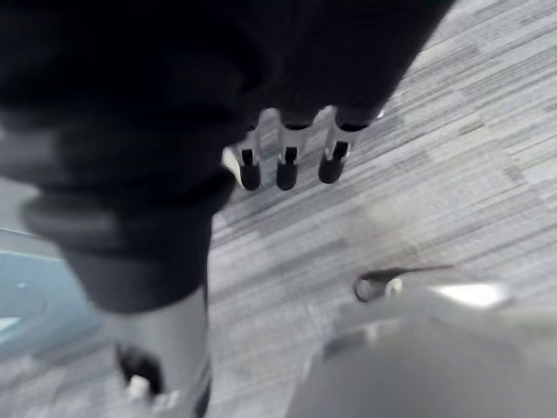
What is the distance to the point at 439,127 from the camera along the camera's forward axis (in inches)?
22.26

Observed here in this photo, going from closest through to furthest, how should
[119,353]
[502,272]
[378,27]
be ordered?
[378,27] → [119,353] → [502,272]

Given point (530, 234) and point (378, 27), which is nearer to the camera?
point (378, 27)

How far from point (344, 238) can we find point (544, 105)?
1.604 ft

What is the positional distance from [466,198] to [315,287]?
1.147 ft

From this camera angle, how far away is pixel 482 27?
1.940ft

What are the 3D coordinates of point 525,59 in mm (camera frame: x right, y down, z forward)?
(550, -348, 551)

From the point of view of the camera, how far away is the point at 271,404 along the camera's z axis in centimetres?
52.6

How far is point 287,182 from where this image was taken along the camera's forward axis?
20.6 cm

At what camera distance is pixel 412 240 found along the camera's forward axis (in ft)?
1.74

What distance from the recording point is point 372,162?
58.3 cm

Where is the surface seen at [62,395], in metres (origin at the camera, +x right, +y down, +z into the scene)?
(-0.521, 0.438, 0.645)

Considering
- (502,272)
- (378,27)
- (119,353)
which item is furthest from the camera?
(502,272)

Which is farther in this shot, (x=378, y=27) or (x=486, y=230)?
(x=486, y=230)

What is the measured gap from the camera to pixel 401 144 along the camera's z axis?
576 mm

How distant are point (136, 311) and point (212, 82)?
6.6 centimetres

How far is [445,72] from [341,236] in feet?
1.45

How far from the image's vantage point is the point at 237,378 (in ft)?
1.81

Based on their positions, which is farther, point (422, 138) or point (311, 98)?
point (422, 138)

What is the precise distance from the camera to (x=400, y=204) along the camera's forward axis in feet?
1.80

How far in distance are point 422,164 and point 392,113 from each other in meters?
0.14

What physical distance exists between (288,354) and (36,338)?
553 millimetres

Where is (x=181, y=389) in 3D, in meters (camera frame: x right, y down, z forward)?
(-0.040, 0.075, 0.116)
